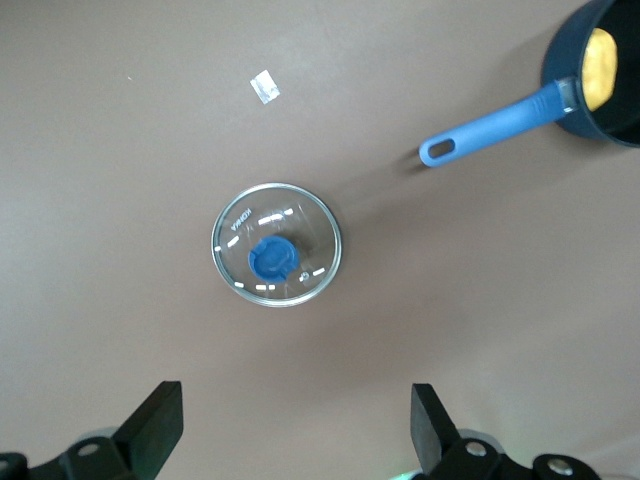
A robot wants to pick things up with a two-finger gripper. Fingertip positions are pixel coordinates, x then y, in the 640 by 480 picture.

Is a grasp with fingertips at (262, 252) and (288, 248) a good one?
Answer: No

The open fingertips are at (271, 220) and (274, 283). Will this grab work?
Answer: Yes

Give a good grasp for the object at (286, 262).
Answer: [[245, 243], [305, 262]]

